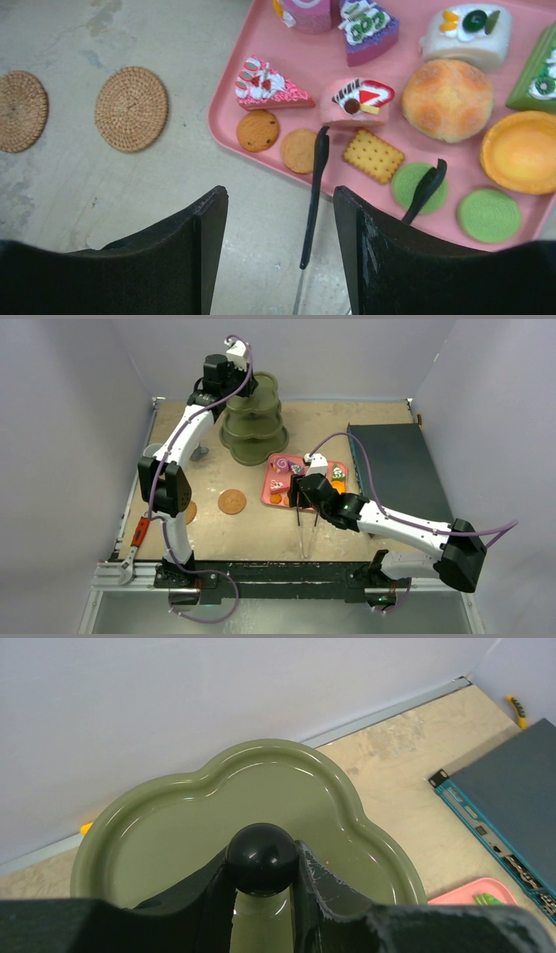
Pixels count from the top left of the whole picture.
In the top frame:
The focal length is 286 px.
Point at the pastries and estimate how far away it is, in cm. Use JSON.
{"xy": [447, 99], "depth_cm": 21.5}
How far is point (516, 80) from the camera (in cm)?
23.7
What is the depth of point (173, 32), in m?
0.322
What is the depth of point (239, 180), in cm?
29.5
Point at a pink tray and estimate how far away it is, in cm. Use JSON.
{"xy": [321, 63], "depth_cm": 27.8}
